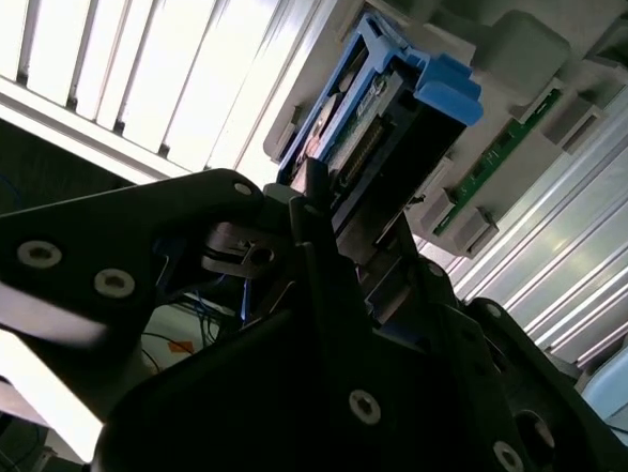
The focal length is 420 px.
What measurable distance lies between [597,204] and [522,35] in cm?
25.4

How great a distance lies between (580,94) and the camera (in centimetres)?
30.4

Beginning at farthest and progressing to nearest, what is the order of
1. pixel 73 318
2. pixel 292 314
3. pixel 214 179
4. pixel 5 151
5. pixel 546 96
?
1. pixel 5 151
2. pixel 546 96
3. pixel 214 179
4. pixel 292 314
5. pixel 73 318

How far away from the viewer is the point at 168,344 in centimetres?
143.8

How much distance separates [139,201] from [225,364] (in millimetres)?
42

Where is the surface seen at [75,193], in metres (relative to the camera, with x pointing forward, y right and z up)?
(1.302, -0.741, 0.133)

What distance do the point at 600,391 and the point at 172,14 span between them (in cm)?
51.3

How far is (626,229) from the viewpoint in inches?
14.54

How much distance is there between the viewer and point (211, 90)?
0.326 meters

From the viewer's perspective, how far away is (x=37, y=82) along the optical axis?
0.329m

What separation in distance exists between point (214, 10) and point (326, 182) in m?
0.223

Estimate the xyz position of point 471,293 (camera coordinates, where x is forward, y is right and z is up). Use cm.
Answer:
(41.9, 15.6, -5.7)

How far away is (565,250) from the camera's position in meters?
0.385

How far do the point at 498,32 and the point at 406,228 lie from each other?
0.316 ft

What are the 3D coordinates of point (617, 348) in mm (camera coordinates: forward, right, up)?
(441, 318, -118)

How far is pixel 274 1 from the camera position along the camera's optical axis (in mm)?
291

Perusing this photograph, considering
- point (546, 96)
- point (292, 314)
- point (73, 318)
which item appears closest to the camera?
point (73, 318)

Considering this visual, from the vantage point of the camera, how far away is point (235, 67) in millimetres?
316

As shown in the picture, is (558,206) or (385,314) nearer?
(385,314)

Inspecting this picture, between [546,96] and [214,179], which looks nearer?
[214,179]

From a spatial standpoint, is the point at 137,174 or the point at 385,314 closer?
the point at 385,314

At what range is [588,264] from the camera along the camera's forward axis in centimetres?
39.1

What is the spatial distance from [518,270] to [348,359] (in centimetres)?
37.5
